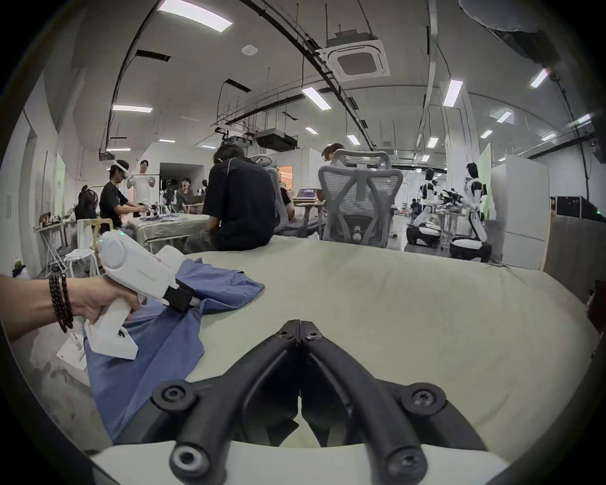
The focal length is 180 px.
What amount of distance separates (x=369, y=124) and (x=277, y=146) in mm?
4041

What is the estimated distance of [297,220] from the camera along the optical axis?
1761 mm

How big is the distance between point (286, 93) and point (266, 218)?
5987mm

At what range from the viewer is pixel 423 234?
2.946m

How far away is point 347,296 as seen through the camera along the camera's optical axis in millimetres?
456

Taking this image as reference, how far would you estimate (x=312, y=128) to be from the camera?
6.708m

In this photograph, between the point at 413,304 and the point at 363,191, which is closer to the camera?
the point at 413,304

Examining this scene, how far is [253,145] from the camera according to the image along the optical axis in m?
6.934

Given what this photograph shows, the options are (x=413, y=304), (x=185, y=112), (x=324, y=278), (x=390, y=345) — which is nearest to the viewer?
(x=390, y=345)

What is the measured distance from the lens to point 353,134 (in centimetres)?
648.9

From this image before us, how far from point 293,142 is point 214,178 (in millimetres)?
6940

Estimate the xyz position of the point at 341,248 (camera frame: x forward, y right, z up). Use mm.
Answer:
(956, 206, -29)

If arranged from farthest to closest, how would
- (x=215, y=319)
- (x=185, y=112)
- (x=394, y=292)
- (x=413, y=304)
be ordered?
(x=185, y=112) → (x=394, y=292) → (x=413, y=304) → (x=215, y=319)

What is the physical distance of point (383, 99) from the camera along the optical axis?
4675mm

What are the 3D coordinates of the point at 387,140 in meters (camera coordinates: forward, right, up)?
(6.662, 3.789, 4.616)

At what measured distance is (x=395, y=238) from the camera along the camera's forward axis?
3.666 metres

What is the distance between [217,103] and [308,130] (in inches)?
156.73

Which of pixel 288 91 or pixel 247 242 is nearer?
pixel 247 242

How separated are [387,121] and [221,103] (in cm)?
656.4

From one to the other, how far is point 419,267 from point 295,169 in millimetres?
7049

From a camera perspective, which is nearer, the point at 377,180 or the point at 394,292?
the point at 394,292

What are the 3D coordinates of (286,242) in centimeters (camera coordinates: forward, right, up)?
(110.4, -10.1, 0.1)

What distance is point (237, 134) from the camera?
20.796 feet
